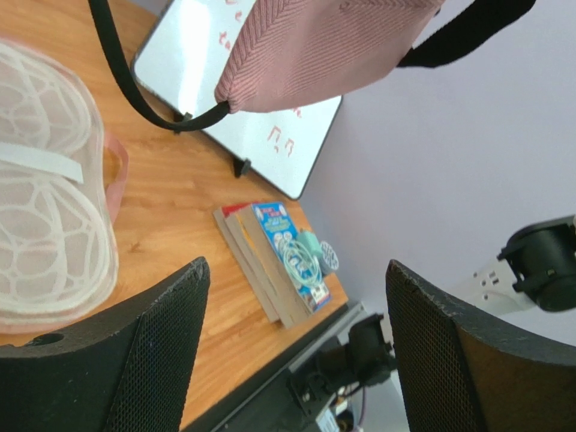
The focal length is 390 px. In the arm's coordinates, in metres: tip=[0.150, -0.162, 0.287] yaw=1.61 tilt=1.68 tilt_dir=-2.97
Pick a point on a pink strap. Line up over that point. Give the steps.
Pink strap: pixel (115, 191)
Spot straight below the gripper: left of the image
Gap right in the image ≈ -0.008 m (measured in the arm's xy plane; from this camera angle, the point appears right of the landing spot)
Gap up in the image ≈ 0.283 m
Image right, in the arm's axes = (cos(yaw), sin(yaw)) = (cos(1.61), sin(1.61)) = (-0.039, 0.999)
Image up, in the arm's axes = (-sin(yaw), cos(yaw)) = (-0.999, -0.039)
Move = gap right × image right + gap up × image up = -0.008 × (-0.039, 0.999) + 0.283 × (-0.999, -0.039) = (-0.282, -0.019) m
New position = tip + move = (0.150, -0.162) + (-0.282, -0.019) = (-0.132, -0.181) m
Length of the move = √((-0.282)² + (-0.019)²) = 0.283 m
Lined up to begin with (within 0.02 m)? 0.283 ≥ 0.02, so no
